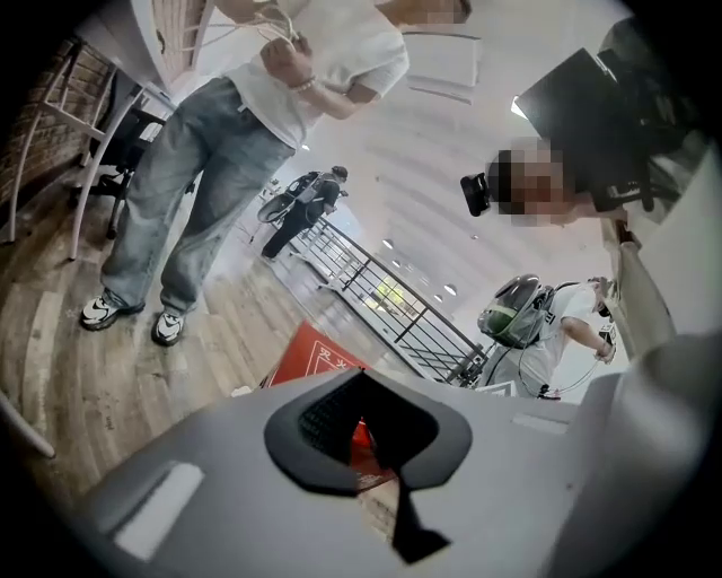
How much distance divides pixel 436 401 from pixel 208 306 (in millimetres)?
1134

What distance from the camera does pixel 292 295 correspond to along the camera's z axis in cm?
180.6

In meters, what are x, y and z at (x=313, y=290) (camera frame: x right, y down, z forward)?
(-0.691, 0.052, 2.437)

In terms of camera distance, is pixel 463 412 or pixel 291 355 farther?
pixel 291 355

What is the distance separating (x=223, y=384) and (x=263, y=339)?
42.2 cm

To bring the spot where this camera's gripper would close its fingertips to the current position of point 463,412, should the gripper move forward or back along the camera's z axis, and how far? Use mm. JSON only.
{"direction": "back", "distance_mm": 55}

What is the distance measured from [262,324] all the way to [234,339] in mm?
284

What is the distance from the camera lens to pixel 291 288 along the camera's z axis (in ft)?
6.333

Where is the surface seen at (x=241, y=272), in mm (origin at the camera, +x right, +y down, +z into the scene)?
(-1043, -128, 1328)

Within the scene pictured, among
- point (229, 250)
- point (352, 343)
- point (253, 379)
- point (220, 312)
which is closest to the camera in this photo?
point (253, 379)

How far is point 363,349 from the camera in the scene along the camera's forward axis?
6.687 ft

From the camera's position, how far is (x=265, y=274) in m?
1.677

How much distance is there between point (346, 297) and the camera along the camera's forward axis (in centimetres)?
328.9

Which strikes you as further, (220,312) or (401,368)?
(401,368)

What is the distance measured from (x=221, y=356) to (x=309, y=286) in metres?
1.905

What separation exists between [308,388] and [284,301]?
1.624 meters

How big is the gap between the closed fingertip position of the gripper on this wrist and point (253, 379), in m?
0.851

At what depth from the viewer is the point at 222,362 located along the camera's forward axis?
1.996 feet

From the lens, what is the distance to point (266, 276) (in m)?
1.675

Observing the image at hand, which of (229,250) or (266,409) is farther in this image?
(229,250)

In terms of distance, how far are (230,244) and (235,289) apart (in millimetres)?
788

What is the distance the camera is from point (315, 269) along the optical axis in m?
3.525

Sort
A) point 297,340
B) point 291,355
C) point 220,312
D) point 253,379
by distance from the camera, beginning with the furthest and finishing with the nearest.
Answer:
1. point 220,312
2. point 253,379
3. point 297,340
4. point 291,355

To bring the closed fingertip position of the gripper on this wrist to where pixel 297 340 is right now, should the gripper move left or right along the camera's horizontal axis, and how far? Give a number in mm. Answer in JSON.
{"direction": "left", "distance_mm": 118}

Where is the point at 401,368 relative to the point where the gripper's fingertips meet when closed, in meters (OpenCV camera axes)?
(0.605, 1.182, 2.295)

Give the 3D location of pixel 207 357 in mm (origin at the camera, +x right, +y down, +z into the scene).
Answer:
(-663, 304, 560)

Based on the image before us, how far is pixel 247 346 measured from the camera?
80.6 cm
